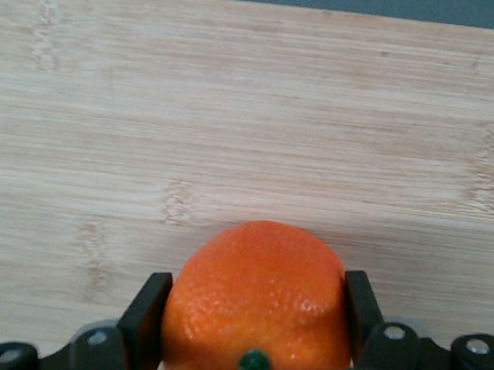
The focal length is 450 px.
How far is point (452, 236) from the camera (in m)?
0.179
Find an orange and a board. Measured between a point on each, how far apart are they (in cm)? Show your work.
Orange: at (256, 304), depth ~ 12.6 cm
Board: at (263, 93), depth ~ 17.7 cm
Difference across the image ~ 6.6 cm
Depth difference = 17.7 - 12.6 = 5.1 cm
Distance = sqrt(difference across the image**2 + depth difference**2) = sqrt(6.6**2 + 5.1**2) = 8.3 cm
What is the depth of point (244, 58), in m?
0.176
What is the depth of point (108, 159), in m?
0.181
